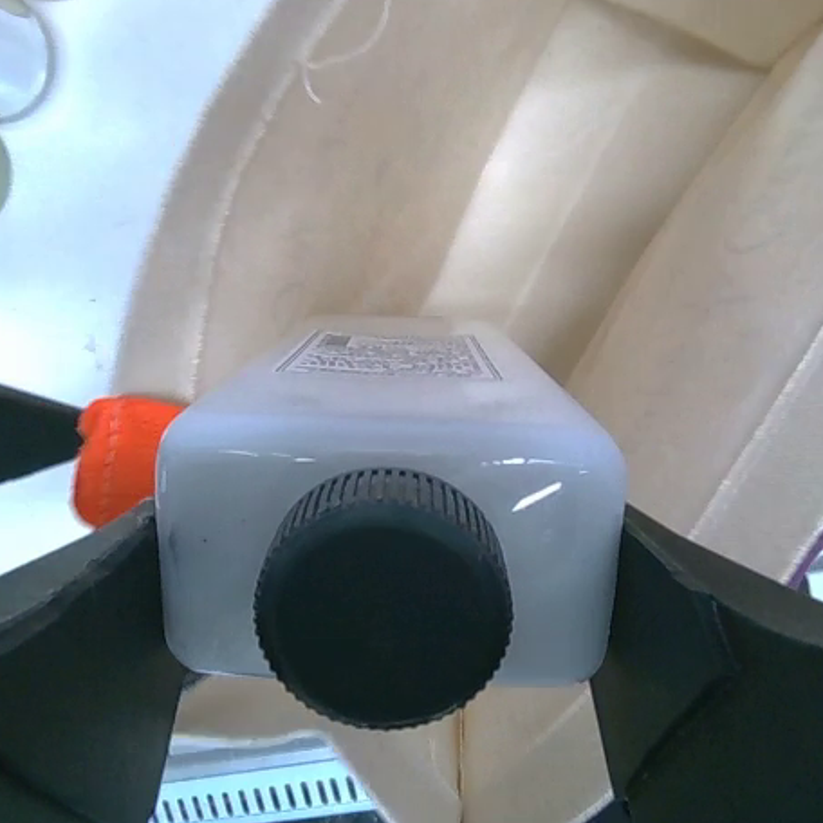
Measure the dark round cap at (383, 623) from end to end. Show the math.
Actual span: about 3.4 cm
Edges: (383, 470), (383, 728)
Apparent span = 728 - 470 = 258 px
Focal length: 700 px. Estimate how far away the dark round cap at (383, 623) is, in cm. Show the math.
Distance = focal length * actual span / apparent span = 700 * 3.4 / 258 = 9.2 cm
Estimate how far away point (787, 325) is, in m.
0.19
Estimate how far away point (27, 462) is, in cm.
23.5
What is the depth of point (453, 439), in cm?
10.1
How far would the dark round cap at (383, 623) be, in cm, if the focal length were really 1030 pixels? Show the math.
Distance = focal length * actual span / apparent span = 1030 * 3.4 / 258 = 13.6 cm
